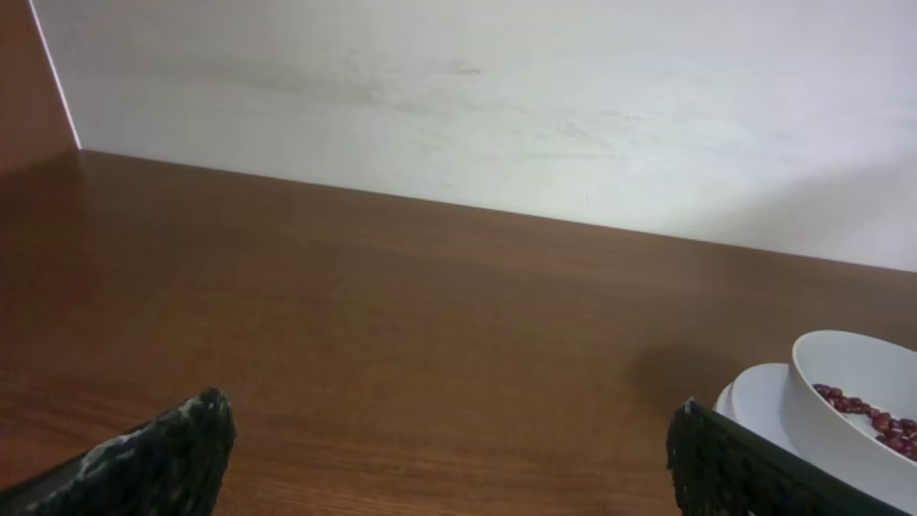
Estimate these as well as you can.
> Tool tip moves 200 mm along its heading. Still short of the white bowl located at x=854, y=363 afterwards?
no
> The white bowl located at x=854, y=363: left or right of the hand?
right
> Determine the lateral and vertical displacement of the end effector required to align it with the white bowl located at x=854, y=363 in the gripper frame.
right by 263 mm / down by 124 mm
